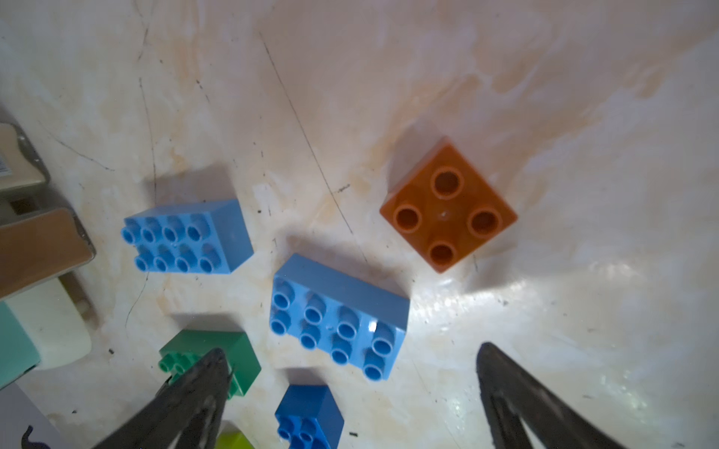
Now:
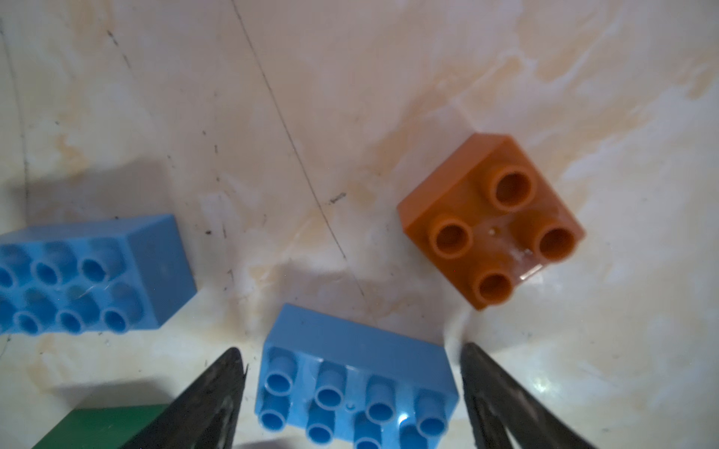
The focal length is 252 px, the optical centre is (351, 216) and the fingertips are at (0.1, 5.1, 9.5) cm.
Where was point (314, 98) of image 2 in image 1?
[324, 115]
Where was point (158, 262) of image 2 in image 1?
[228, 230]
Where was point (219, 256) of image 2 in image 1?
[267, 228]
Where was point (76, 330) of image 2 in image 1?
[185, 271]
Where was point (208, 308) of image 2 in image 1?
[261, 265]
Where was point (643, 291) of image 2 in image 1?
[611, 271]
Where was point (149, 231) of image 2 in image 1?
[223, 210]
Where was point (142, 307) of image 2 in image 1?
[220, 258]
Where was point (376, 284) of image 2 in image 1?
[375, 253]
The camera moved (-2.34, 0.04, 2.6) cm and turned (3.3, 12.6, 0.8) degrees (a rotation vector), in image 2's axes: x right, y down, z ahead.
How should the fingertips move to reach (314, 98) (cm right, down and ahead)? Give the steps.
In image 1: (324, 115)
Lens distortion: small
With the camera's turn undone = (324, 115) rotated by (-3.3, -12.6, -0.8) degrees = (265, 128)
Disparity in x = 265 - 314 = -49 px
Pixels from centre = 265 - 351 = -86 px
Depth = (focal length * move right - pixels from centre * move ahead) / disparity = (252 * (-2.34) - (-86) * 2.6) / (-49) = (-589.68 - (-223.6)) / (-49) = -366.08 / (-49) = 7.5 cm
Right of the camera ≈ -1.1 cm
Down from the camera ≈ -3.3 cm
Offset = (right, down, depth) - fingertips = (-1.1, -3.3, 7.5) - (0.1, 5.1, 9.5) = (-1.2, -8.4, -2.0) cm
Between the fingers? no
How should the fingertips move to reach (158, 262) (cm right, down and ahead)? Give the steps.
In image 1: (228, 230)
Lens distortion: small, but non-square pixels can throw off triangulation
Depth ≈ 8.5 cm
Right of the camera = (x - centre x) * depth / focal length = (158 - 351) * 8.5 / 252 = -6.5 cm
Down from the camera = (y - centre y) * depth / focal length = (262 - 216) * 8.5 / 252 = 1.6 cm
Offset = (right, down, depth) - fingertips = (-6.5, 1.6, 8.5) - (0.1, 5.1, 9.5) = (-6.6, -3.5, -1.0) cm
Between the fingers? no
